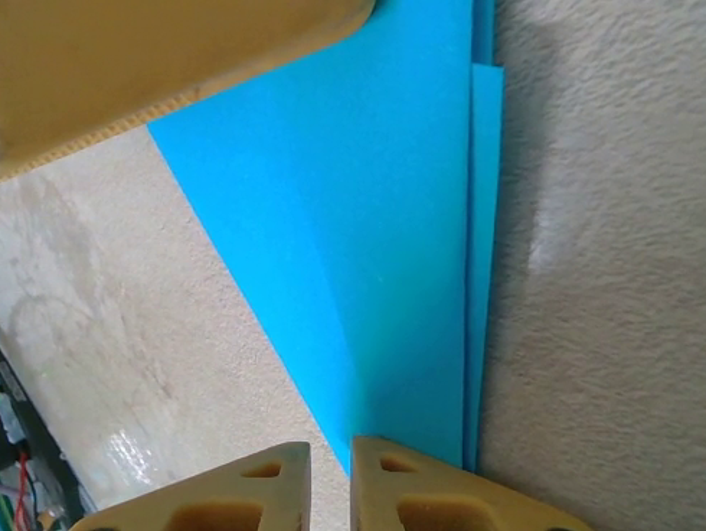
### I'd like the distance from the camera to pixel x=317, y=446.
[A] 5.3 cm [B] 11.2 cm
[B]

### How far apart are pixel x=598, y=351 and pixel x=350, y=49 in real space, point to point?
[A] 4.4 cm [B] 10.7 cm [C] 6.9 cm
[A]

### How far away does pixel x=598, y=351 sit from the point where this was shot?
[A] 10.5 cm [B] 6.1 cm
[B]

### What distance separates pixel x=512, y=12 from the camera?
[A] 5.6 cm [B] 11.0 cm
[A]

